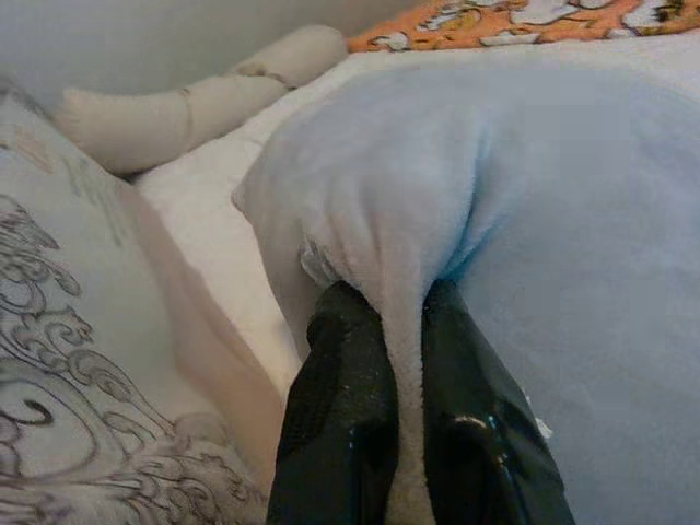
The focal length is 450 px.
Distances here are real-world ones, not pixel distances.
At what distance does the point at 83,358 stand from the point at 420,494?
21.7 cm

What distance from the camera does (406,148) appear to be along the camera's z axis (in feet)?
0.349

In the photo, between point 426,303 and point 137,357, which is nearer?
point 426,303

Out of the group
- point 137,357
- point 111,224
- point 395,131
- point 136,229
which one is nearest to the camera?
point 395,131

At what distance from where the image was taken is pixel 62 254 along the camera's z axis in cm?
31.1

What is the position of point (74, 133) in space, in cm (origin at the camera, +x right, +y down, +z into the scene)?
(-54.5, -25.0, 86.3)

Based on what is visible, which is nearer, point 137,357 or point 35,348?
point 35,348

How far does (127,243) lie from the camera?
48.4 cm

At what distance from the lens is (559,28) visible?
0.830 m

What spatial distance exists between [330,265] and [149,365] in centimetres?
23.9

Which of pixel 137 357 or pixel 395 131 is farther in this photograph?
pixel 137 357

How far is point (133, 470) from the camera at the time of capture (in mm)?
186

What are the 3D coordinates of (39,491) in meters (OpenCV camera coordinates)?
(-0.100, 0.073, 0.141)

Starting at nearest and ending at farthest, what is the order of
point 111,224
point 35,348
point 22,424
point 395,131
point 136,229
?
point 395,131, point 22,424, point 35,348, point 111,224, point 136,229

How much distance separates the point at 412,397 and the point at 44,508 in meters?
0.139

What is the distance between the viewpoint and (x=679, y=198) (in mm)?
114

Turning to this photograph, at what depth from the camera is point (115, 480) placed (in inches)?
6.76

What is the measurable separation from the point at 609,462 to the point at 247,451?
25.9 cm

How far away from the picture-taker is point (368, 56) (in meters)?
1.115

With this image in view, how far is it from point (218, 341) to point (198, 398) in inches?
5.98

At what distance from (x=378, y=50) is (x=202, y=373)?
1005 mm

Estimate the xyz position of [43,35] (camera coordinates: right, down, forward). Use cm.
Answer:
(-61.1, -44.5, 86.9)

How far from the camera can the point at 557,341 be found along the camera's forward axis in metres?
0.093
